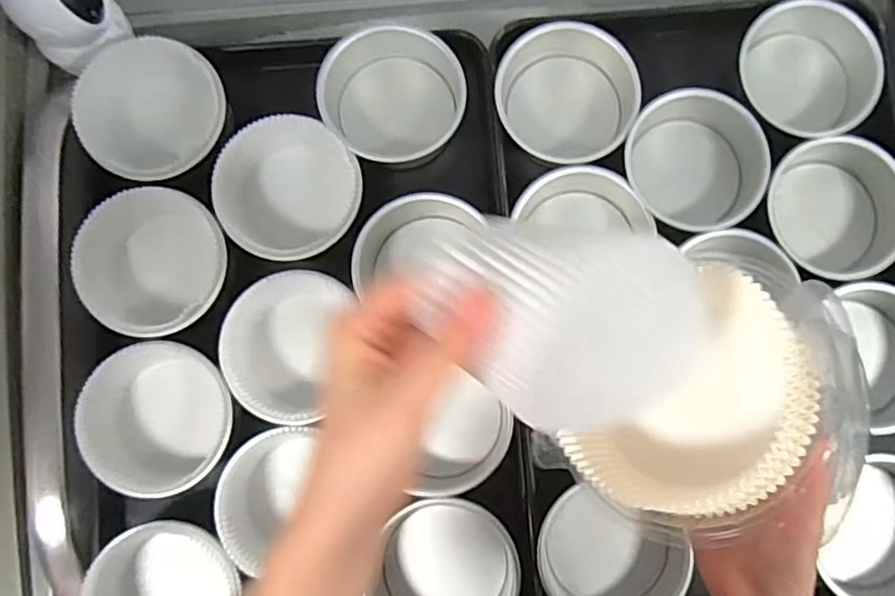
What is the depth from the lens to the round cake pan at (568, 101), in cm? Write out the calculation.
Edges: (494, 93), (641, 93)
Real size across the line of sight ~ 14.8 cm
Size in pixels = 641 - 494 = 147 px
Focal length ~ 620 px
Distance = focal length * real size / size in pixels = 620 * 14.8 / 147 = 62.4 cm
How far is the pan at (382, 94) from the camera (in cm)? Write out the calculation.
Edges: (316, 94), (466, 94)
Real size across the line of sight ~ 15.2 cm
Size in pixels = 466 - 316 = 150 px
Distance = focal length * real size / size in pixels = 620 * 15.2 / 150 = 62.8 cm
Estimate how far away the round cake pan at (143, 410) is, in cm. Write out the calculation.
Edges: (73, 419), (232, 419)
Real size across the line of sight ~ 15.3 cm
Size in pixels = 232 - 73 = 159 px
Distance = focal length * real size / size in pixels = 620 * 15.3 / 159 = 59.7 cm
